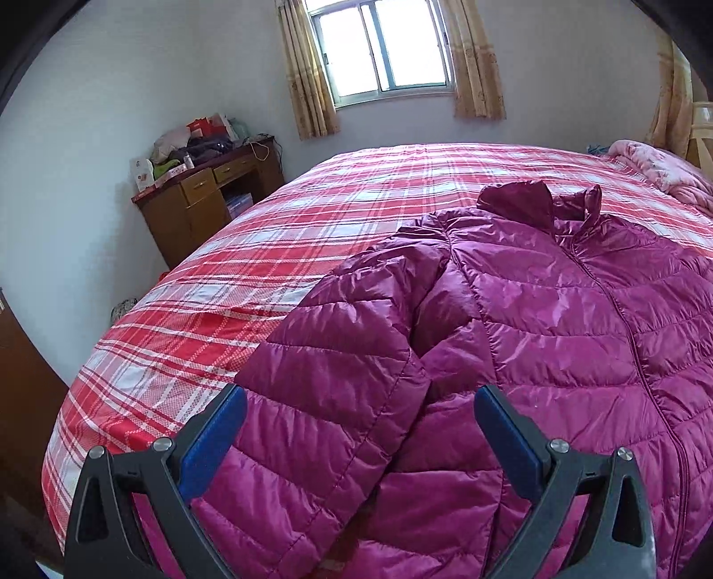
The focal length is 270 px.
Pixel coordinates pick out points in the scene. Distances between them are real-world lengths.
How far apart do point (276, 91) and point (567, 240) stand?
2502mm

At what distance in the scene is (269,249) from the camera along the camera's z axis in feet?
1.432

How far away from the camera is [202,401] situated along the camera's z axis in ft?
0.675

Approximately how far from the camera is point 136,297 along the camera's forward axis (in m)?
1.536

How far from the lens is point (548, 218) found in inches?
11.12

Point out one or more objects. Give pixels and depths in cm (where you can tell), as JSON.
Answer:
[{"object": "jacket", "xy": [557, 321], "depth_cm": 17.4}, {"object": "wooden desk", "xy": [210, 196], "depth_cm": 153.2}, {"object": "bed", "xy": [268, 250], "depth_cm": 43.5}, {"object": "window", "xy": [383, 49]}]

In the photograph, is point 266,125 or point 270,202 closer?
point 270,202

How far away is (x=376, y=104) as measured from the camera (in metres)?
1.702

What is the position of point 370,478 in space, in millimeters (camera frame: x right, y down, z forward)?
(5, 91, 127)

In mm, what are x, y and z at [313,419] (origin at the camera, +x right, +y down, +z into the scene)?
(-29, 70, 160)

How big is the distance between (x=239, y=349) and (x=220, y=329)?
0.051 m

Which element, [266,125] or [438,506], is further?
[266,125]

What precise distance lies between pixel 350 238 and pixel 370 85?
2.063m

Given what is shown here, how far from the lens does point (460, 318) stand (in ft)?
0.595

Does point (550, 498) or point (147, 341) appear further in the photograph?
point (147, 341)

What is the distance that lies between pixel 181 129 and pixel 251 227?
1.930 metres

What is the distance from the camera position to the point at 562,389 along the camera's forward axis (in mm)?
130

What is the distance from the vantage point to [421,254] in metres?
0.235
